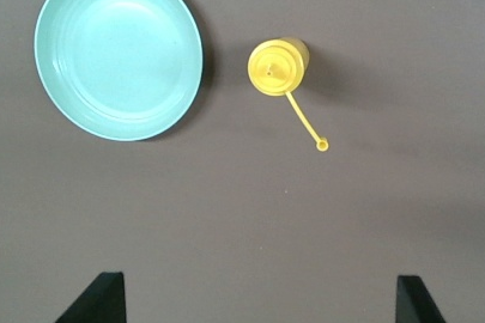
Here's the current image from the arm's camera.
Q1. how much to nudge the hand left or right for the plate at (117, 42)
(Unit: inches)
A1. left by 7.6 in

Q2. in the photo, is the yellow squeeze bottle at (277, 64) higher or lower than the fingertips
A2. higher

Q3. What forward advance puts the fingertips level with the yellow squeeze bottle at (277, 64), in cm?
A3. 22.7 cm

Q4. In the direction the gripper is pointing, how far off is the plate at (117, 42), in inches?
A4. 15.4 in

